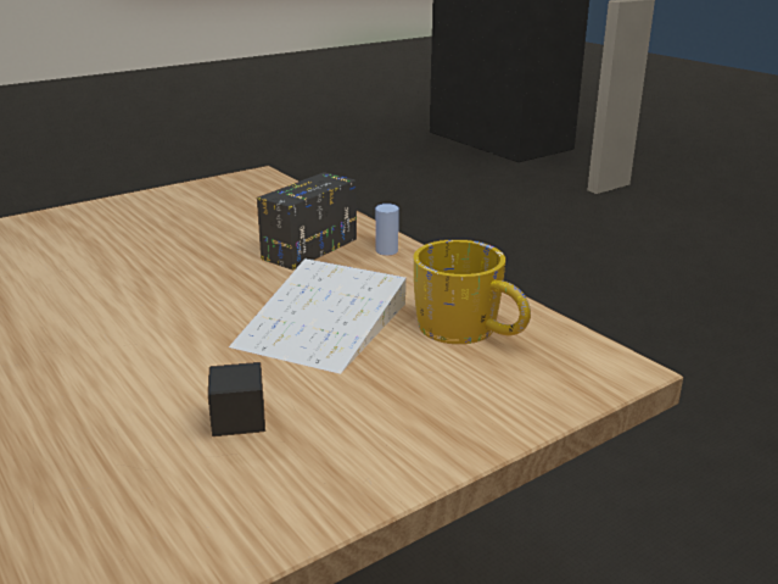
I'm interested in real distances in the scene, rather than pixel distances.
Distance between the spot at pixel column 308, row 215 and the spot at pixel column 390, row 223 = 9.1 centimeters
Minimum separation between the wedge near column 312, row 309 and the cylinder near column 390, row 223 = 10.1 centimeters
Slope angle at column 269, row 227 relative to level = 90°
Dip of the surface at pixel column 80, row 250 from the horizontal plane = 0°
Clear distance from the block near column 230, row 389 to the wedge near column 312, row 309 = 6.5 centimeters
